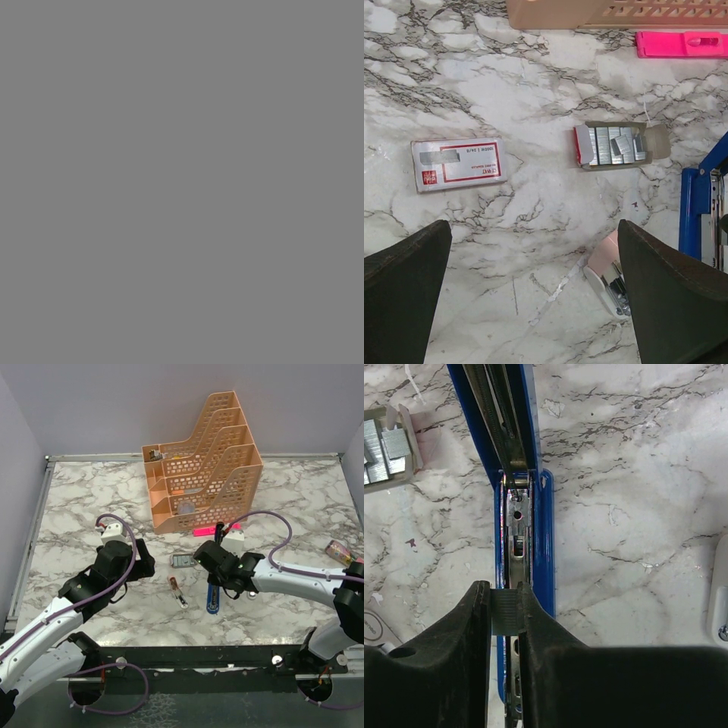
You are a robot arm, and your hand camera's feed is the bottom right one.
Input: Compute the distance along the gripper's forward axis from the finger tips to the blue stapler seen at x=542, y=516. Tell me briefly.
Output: About 1.8 in, forward only.
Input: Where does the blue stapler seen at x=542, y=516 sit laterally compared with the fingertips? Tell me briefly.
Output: Probably 0.8 in right.
